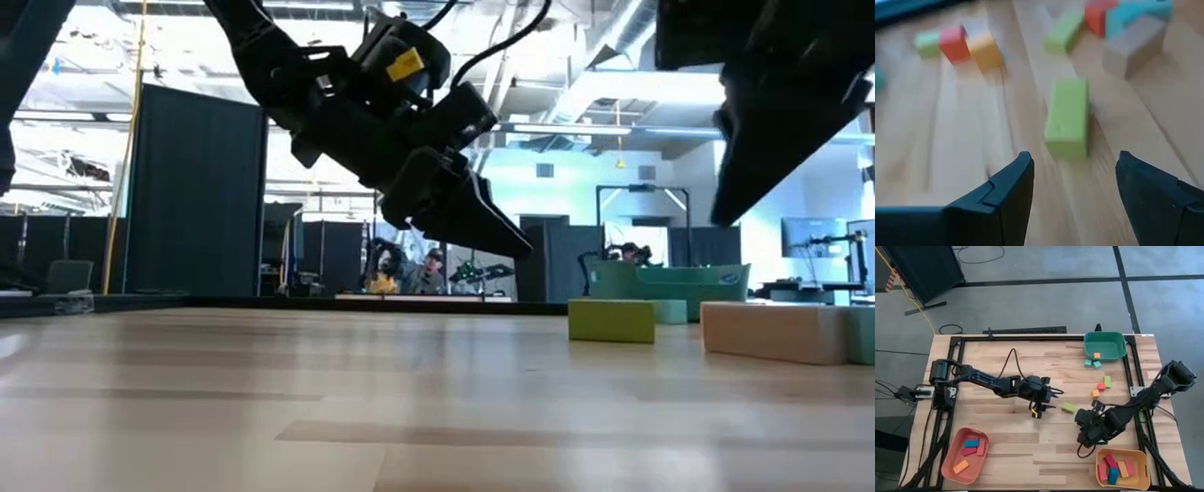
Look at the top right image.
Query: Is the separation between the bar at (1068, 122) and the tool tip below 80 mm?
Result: Yes
